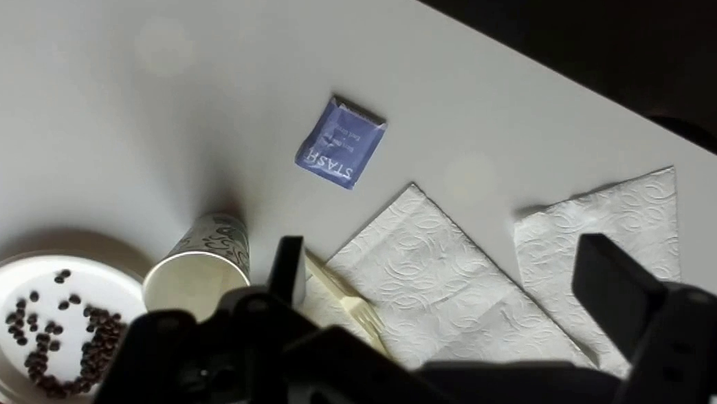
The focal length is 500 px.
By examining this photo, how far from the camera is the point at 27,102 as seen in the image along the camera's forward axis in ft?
1.518

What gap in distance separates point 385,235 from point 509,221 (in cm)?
13.4

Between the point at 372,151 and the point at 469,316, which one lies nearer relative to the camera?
the point at 372,151

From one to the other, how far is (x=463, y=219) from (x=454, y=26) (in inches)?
7.68

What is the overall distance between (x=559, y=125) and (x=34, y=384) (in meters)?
0.636

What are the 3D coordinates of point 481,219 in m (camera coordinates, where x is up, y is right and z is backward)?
(-0.018, 0.131, -0.540)

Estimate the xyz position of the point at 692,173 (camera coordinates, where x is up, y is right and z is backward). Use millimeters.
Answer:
(31, 356, -546)

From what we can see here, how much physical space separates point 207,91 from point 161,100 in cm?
4.4

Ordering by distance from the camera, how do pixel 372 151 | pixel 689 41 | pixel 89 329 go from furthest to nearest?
pixel 689 41 → pixel 89 329 → pixel 372 151

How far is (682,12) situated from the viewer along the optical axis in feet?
4.249

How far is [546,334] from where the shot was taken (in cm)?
59.3

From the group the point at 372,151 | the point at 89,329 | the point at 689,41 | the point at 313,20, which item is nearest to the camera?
the point at 313,20

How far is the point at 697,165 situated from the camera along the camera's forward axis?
54.4 centimetres

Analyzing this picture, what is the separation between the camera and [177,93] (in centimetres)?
47.1

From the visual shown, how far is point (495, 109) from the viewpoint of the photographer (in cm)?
50.3

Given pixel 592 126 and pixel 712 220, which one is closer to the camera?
pixel 592 126

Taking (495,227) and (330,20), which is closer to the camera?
(330,20)

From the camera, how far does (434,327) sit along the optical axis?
0.576m

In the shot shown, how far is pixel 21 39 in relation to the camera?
44.4cm

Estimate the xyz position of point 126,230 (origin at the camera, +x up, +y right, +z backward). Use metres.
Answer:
(-0.029, -0.238, -0.513)

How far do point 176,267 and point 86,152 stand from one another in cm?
14.7

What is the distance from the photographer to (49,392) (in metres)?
0.568

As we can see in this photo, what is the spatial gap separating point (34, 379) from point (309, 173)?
15.40 inches
